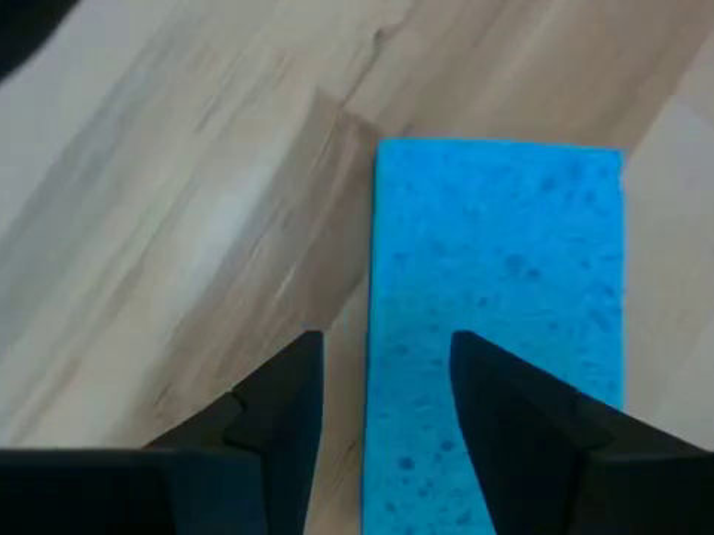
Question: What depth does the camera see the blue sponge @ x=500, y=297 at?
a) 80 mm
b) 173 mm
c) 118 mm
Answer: c

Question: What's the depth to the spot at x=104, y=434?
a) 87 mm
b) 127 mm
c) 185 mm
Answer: b

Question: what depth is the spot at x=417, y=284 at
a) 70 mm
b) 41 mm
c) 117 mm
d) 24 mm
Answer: c

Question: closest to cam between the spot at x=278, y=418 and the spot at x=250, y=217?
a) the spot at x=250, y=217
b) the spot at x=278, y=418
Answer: b

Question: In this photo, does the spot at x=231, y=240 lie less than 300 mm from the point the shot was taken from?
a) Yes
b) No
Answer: a

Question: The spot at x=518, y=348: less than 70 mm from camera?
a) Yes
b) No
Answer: b

